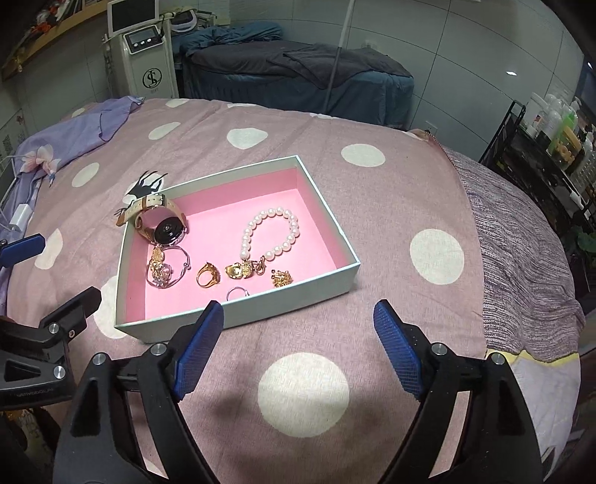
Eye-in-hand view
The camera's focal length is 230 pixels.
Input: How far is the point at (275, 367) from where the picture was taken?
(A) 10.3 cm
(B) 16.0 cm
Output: (B) 16.0 cm
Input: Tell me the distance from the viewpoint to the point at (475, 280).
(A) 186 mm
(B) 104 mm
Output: (A) 186 mm
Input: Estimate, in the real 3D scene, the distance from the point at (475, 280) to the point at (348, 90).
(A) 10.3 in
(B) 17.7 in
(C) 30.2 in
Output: (C) 30.2 in
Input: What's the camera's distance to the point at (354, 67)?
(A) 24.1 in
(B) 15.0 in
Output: (A) 24.1 in
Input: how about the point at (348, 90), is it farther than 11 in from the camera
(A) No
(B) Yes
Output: (B) Yes
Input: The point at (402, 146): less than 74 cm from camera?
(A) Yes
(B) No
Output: (A) Yes
